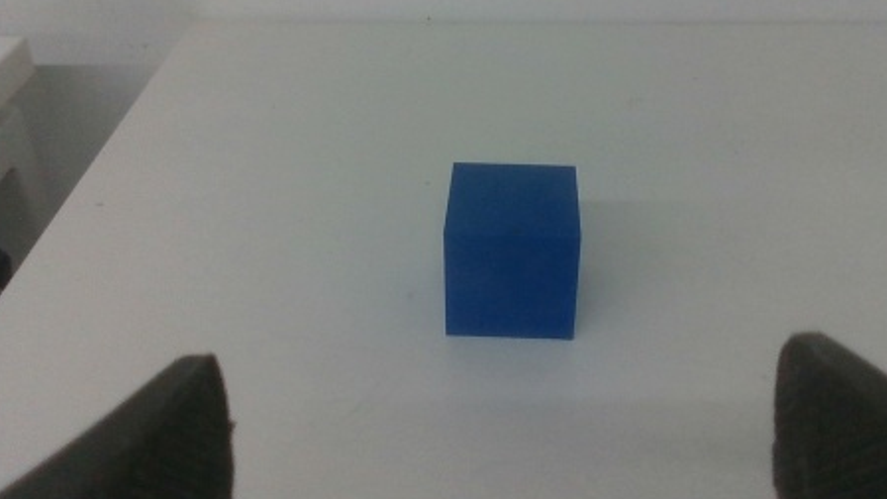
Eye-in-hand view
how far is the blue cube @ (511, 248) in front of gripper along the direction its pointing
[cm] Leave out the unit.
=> 19.5
